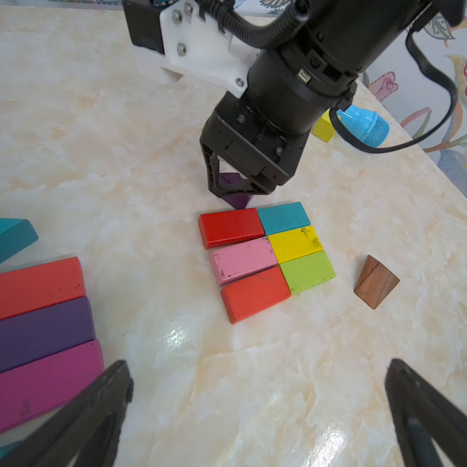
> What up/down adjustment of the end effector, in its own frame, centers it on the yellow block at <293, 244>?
5.0 centimetres down
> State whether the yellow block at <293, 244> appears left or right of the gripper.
right
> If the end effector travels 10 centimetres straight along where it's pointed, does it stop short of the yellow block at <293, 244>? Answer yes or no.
yes
